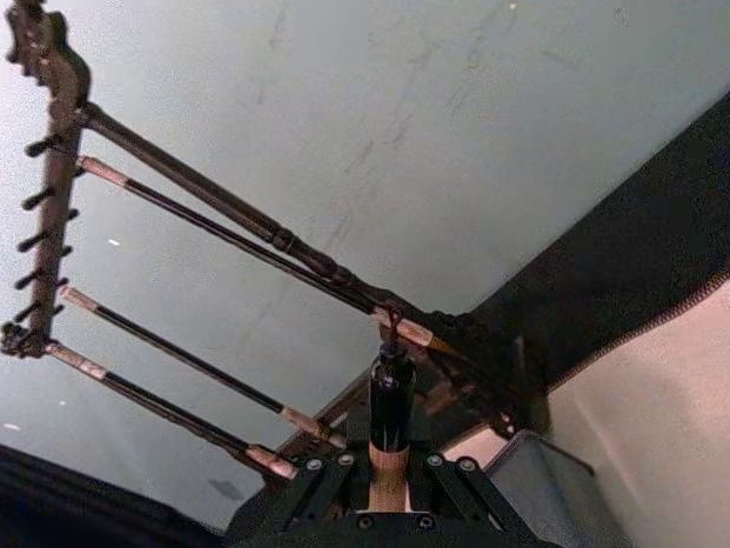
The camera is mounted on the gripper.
Between the spot at pixel (583, 306) and the spot at pixel (37, 117), the one that lies farther from the camera is the spot at pixel (37, 117).
When the spot at pixel (406, 372) and the spot at pixel (275, 229) are compared by distance to the camera, the closer is the spot at pixel (406, 372).
Of the spot at pixel (684, 193) and the spot at pixel (631, 501), the camera is closer to the spot at pixel (631, 501).
